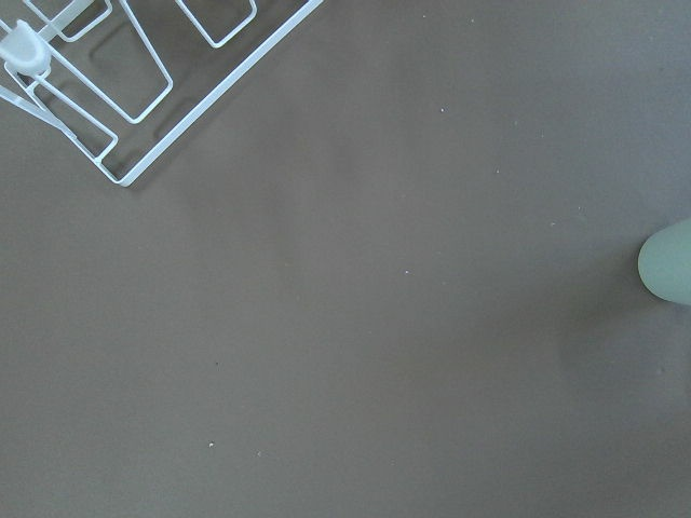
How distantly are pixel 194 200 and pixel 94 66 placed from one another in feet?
0.43

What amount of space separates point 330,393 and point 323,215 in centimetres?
13.7

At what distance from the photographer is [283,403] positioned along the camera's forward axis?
0.38 meters

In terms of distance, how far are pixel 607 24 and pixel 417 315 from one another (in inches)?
11.00

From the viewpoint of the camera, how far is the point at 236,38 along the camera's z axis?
39.3 centimetres

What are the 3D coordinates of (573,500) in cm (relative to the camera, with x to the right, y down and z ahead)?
(17.6, 18.5, 38.8)

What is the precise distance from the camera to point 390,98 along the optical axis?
39.5cm

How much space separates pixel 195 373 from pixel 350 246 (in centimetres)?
15.3

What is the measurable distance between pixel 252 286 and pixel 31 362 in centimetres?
17.6

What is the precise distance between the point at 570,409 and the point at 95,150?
1.374ft

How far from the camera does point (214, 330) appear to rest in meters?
0.39

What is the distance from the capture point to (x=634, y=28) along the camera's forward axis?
0.40 meters

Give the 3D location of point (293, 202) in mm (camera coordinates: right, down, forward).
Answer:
(-41, -46, 390)

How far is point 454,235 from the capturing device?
393mm

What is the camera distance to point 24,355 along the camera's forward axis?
14.99 inches

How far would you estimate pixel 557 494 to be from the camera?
38.7 centimetres

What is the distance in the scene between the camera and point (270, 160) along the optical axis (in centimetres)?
39.1

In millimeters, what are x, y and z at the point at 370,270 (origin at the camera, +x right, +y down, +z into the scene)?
(19, 6, 390)
